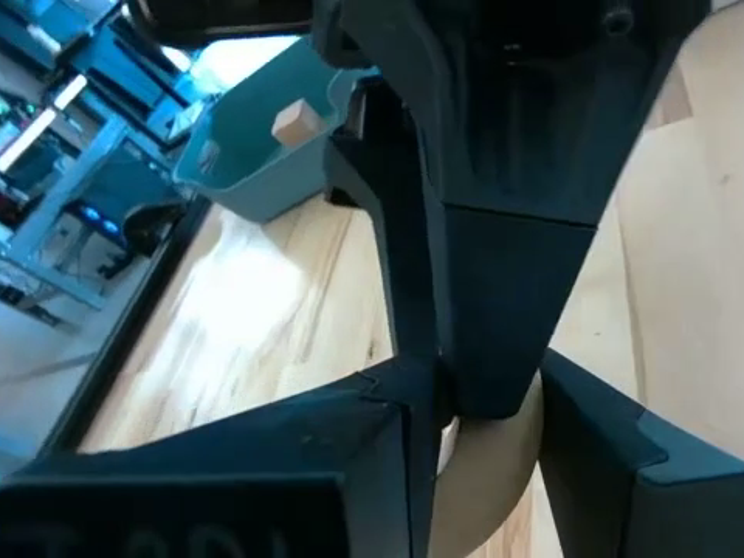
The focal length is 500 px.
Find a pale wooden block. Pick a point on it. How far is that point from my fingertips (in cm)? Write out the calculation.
Where the fingertips would meet: pixel (484, 372), depth: about 11.0 cm
Pale wooden block: pixel (296, 126), depth: about 42.4 cm
Ahead = object depth - fingertip depth = 42.4 - 11.0 = 31.4 cm
Right of the fingertips: about -12.9 cm
Down from the fingertips: about -15.3 cm
Total distance = sqrt(ahead^2 + right^2 + down^2) = sqrt(31.4^2 + (-12.9)^2 + (-15.3)^2) = 37.2 cm
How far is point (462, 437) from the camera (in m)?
0.09
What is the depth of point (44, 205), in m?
2.91
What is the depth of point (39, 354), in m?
3.11
